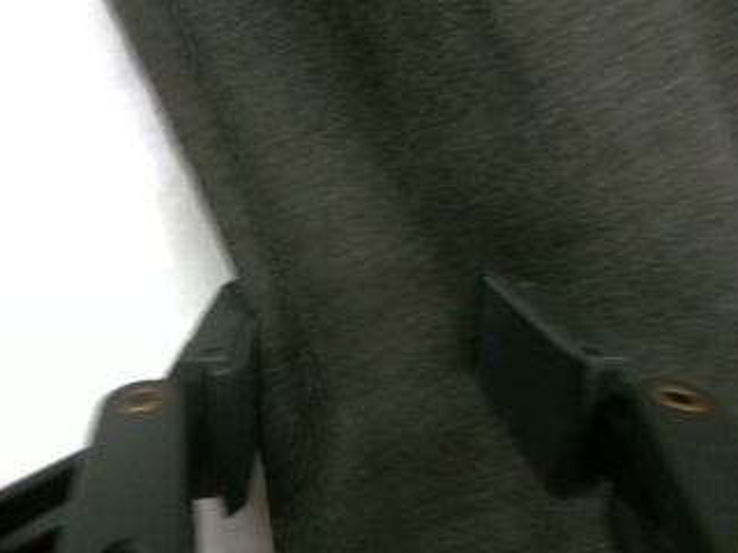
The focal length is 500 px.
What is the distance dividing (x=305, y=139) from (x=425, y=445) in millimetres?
64

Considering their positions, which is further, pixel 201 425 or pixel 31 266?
pixel 31 266

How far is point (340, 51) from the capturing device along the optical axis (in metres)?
0.094

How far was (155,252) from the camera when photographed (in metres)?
0.109

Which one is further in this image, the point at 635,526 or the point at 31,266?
the point at 31,266

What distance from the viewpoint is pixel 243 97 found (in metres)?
0.091

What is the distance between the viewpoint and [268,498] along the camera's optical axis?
0.294ft

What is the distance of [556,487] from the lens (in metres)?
0.079

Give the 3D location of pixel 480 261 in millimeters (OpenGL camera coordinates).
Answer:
(22, 3, -102)

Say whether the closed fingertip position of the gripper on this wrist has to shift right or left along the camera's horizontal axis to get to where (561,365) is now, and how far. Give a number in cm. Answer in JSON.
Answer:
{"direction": "right", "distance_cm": 2.7}

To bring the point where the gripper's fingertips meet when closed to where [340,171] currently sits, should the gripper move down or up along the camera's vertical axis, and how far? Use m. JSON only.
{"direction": "up", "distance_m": 0.027}

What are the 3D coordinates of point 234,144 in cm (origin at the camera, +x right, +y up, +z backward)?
(-2.5, 2.5, -9.2)

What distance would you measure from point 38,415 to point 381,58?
9.9 cm

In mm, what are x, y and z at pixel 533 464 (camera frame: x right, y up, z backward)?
(27, -31, -85)

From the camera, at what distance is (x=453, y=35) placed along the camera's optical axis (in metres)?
0.093

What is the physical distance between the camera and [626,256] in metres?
0.097

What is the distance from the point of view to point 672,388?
72mm

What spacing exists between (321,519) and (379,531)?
0.012 m

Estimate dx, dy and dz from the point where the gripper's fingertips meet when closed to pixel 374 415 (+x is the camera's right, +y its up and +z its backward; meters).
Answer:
(-0.001, -0.020, 0.016)

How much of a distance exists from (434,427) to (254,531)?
3.9 cm

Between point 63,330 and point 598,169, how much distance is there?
0.112 m

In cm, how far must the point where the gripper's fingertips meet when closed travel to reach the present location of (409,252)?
2.0

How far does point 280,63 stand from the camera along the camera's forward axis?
0.092 metres

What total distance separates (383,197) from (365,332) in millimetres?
26
